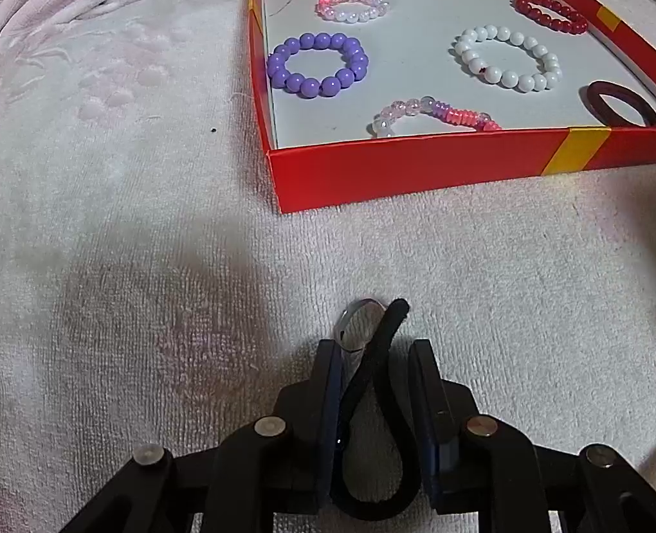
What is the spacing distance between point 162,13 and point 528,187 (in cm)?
30.9

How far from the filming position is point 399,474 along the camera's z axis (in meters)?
0.103

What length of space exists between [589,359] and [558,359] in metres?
0.013

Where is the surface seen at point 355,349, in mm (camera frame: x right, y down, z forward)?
(9, 26, 122)

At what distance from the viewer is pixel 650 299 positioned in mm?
120

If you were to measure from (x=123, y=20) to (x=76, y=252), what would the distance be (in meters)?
0.259

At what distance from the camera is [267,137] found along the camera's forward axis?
13.1 centimetres

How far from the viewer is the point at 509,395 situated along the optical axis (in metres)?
0.111

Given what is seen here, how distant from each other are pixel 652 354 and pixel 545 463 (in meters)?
0.088

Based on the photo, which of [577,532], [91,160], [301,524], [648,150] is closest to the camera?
[577,532]

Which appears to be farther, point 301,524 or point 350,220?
point 350,220

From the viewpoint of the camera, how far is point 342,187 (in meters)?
0.139

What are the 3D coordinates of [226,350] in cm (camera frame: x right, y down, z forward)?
(-3.3, 2.7, 12.3)

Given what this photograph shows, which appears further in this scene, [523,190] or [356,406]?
[523,190]

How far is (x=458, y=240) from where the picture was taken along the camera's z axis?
13.9 centimetres

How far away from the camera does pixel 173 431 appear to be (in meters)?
0.110

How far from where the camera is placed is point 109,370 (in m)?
0.120
